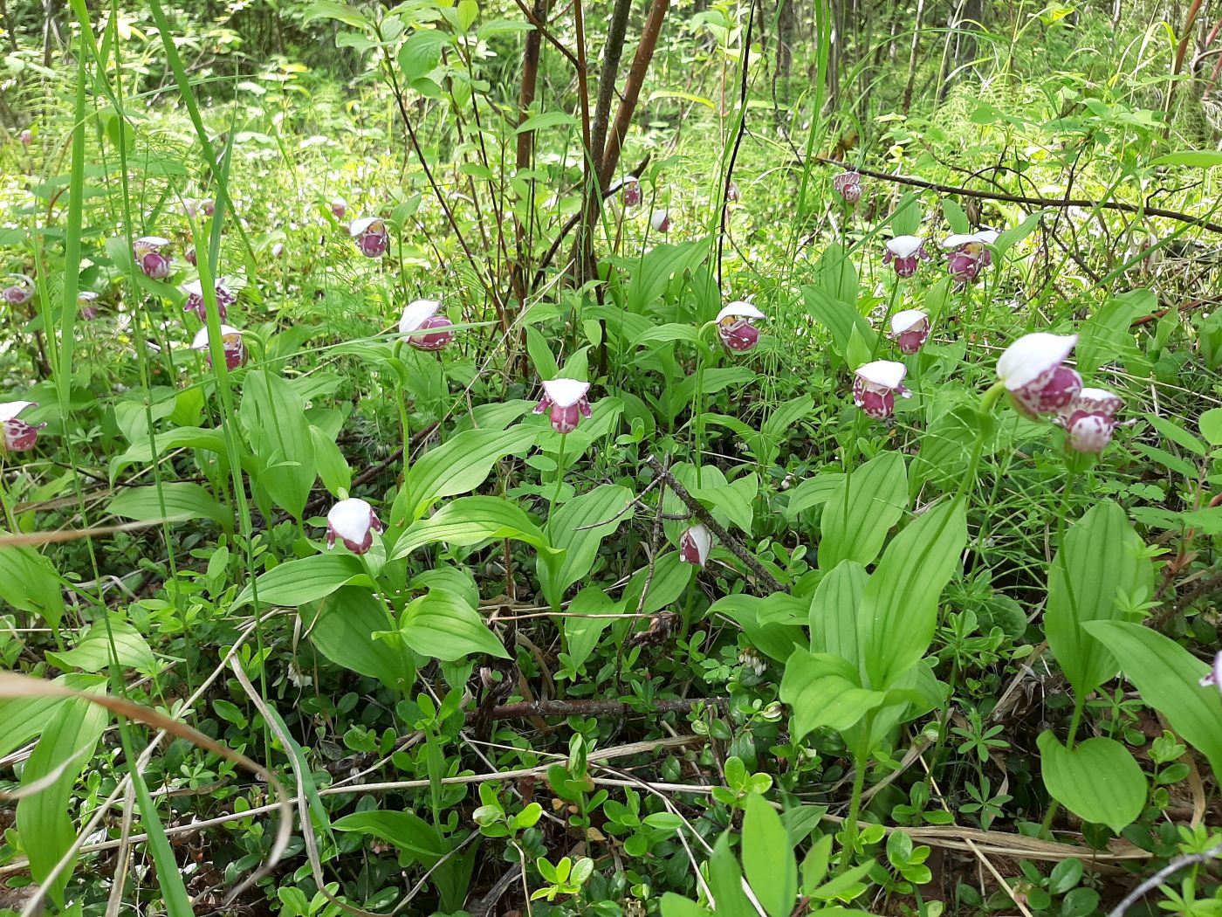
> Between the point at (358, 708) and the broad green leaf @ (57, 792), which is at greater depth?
The point at (358, 708).
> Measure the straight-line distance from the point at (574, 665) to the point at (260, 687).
About 15.8 centimeters.
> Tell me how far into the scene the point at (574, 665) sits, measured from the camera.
About 40.5 centimeters.
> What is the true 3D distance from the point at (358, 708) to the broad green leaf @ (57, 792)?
About 13.0 centimeters.
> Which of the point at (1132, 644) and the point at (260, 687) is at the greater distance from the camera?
The point at (260, 687).
